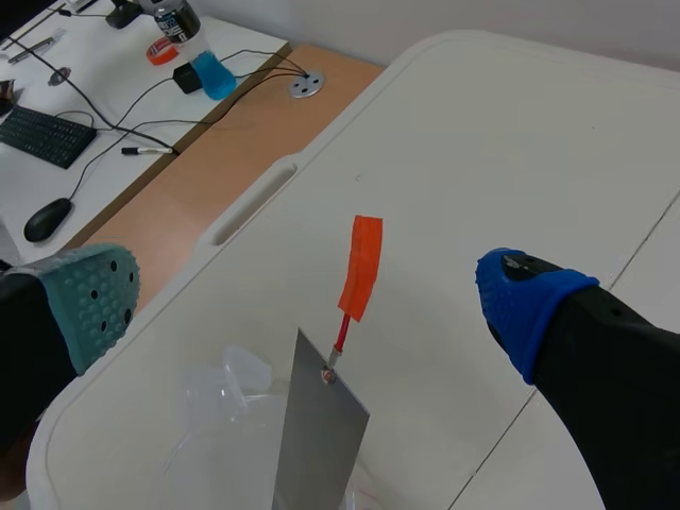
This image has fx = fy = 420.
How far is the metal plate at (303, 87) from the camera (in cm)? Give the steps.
Actual span ≈ 7.3 cm
Edges: (289, 93), (323, 78)
Apparent span = sqrt((323 - 289)^2 + (93 - 78)^2) = 37 px
Depth = focal length * actual span / apparent span = 420 * 7.3 / 37 = 82.9 cm
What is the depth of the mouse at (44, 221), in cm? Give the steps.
Actual span ≈ 10.7 cm
Edges: (27, 239), (67, 199)
Apparent span = sqrt((67 - 27)^2 + (239 - 199)^2) = 57 px
Depth = focal length * actual span / apparent span = 420 * 10.7 / 57 = 78.8 cm
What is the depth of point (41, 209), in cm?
82.5
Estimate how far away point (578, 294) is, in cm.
8.4
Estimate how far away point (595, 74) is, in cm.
33.4
